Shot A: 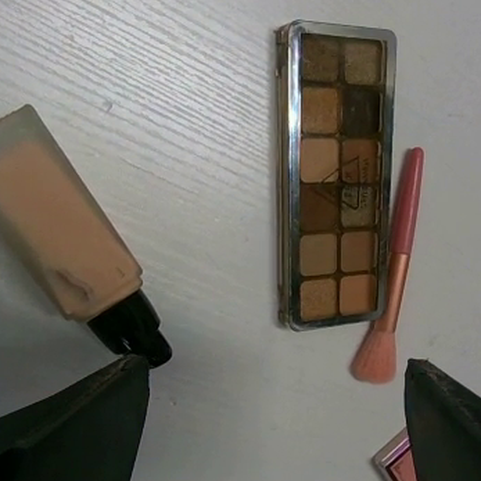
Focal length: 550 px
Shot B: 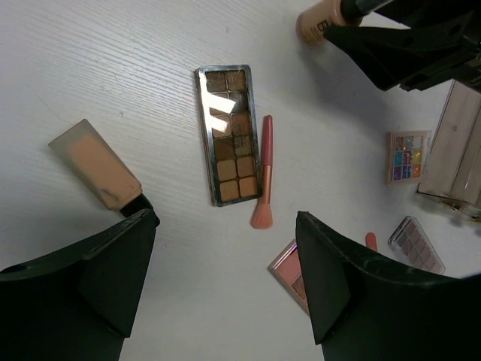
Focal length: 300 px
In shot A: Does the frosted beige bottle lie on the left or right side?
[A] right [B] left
[B]
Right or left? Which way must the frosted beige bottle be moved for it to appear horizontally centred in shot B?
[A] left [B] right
[A]
